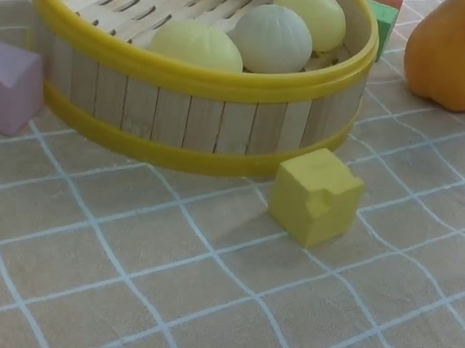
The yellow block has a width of 5.3 cm.
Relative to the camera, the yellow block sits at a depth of 38.6 cm.
